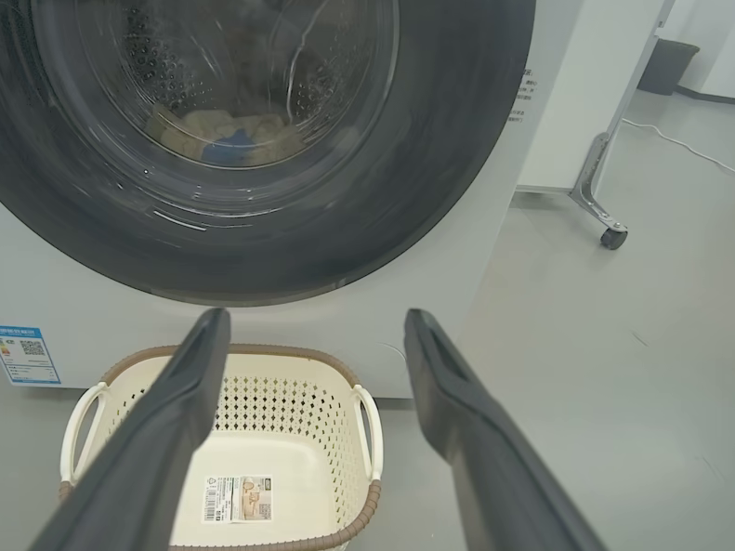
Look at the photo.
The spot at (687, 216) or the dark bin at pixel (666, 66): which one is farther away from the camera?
the dark bin at pixel (666, 66)
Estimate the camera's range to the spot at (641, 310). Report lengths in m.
1.002 meters
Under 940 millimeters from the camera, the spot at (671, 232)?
no
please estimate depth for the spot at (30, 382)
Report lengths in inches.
22.2 inches
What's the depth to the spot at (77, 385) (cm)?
57.5 centimeters
